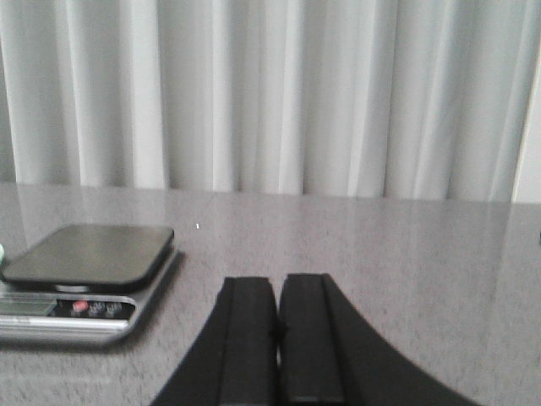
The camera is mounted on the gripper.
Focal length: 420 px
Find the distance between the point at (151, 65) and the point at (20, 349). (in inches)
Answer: About 21.6 inches apart.
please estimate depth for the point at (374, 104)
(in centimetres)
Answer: Roughly 75.4 centimetres from the viewpoint.
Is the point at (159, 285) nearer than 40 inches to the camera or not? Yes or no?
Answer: Yes
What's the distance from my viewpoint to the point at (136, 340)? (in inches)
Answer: The point at (136, 340) sits about 13.7 inches away.
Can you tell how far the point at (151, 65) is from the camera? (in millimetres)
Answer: Approximately 752 millimetres.
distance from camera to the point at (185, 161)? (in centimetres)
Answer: 82.0 centimetres.
